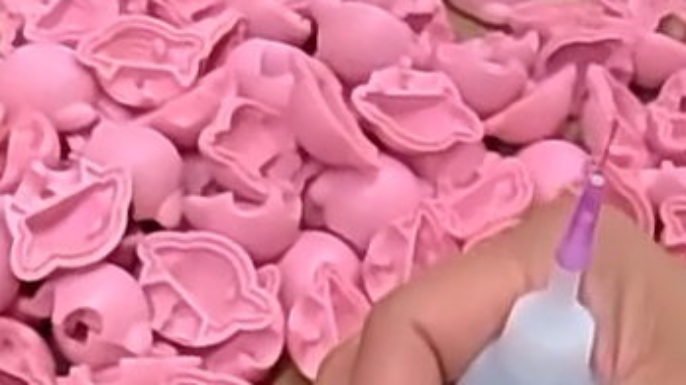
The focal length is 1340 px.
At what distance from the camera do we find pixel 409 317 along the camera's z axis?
0.26m

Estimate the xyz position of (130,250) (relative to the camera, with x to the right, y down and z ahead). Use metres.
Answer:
(-0.054, 0.015, 0.342)

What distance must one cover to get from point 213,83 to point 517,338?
0.15 metres

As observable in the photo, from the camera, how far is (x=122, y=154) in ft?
1.16

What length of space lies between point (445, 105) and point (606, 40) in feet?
0.19

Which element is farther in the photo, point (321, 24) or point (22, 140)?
point (321, 24)

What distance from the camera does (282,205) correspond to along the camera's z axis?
1.149 feet

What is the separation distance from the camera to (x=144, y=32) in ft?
1.23

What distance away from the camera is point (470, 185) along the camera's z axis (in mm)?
385

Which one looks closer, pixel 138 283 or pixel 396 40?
pixel 138 283

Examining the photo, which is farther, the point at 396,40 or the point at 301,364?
the point at 396,40

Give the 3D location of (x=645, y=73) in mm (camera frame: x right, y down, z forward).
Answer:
(93, -37, 412)

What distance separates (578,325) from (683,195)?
5.16 inches

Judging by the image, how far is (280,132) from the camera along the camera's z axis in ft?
1.20

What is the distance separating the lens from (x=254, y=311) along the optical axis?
1.102 feet

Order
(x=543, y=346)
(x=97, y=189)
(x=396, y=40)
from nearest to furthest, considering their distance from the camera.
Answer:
(x=543, y=346)
(x=97, y=189)
(x=396, y=40)

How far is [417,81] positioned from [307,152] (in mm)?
41

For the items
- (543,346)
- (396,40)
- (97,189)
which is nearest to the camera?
(543,346)

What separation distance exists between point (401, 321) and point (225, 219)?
3.71 inches

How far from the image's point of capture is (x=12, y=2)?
397 millimetres

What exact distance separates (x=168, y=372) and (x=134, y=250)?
36 mm

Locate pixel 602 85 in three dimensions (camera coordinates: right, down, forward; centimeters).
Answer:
(7.6, -3.1, 39.2)

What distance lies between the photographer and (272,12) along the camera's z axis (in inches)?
15.82
